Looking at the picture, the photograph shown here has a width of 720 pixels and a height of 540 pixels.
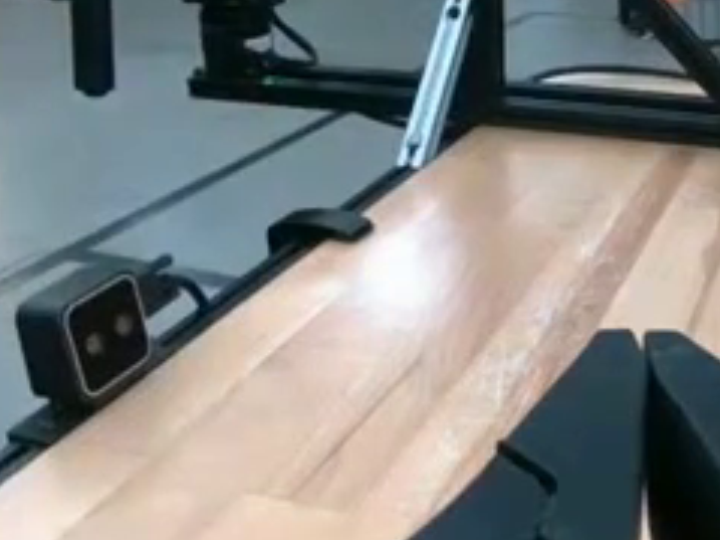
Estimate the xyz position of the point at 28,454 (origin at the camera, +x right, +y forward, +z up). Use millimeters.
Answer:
(-131, 432, -74)

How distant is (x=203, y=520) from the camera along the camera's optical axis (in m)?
0.38

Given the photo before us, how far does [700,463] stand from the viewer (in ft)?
0.24

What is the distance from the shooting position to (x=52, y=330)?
1.419ft

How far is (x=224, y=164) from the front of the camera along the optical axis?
121.95 inches

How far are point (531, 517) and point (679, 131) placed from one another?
27.67 inches

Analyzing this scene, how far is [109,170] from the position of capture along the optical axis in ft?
10.13

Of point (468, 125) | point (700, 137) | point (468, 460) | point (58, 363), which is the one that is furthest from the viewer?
point (468, 125)

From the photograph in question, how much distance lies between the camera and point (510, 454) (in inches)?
2.90

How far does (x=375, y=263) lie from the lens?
0.56m

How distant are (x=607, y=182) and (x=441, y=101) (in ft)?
0.49

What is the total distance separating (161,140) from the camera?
3.33 metres

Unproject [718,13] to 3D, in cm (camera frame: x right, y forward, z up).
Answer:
(103.2, 264.1, 73.9)

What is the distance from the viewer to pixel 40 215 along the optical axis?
2802 millimetres

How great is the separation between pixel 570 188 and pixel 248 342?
0.27 m

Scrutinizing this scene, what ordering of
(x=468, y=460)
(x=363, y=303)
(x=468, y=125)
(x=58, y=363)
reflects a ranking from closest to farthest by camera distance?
(x=468, y=460) → (x=58, y=363) → (x=363, y=303) → (x=468, y=125)

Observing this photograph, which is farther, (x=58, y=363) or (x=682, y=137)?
(x=682, y=137)

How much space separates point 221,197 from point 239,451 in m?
2.52

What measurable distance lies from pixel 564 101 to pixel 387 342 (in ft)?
1.26

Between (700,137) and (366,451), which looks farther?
(700,137)

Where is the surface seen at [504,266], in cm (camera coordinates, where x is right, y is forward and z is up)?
(8.3, 54.7, 0.2)

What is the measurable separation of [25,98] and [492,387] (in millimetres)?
3683

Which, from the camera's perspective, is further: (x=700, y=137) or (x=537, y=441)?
(x=700, y=137)
